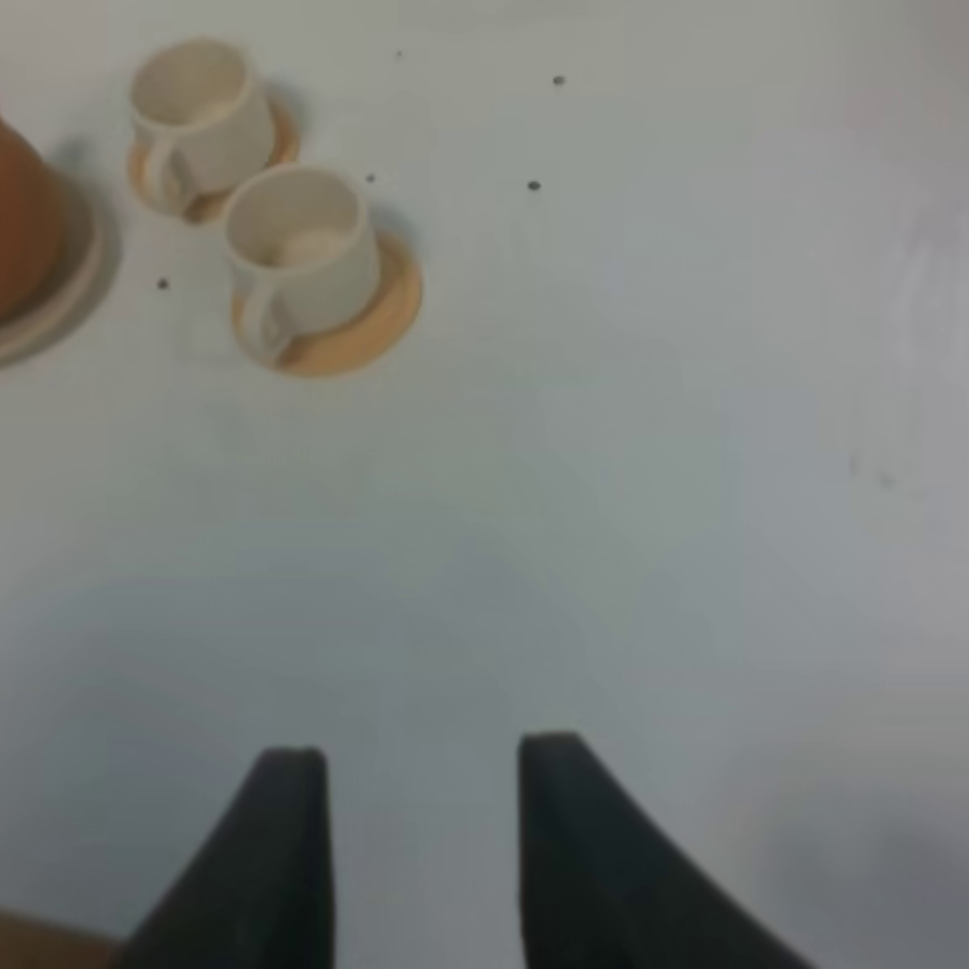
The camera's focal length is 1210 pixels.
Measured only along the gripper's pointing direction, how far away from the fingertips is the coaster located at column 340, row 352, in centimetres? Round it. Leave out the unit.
35
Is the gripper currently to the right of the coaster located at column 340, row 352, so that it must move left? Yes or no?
Yes.
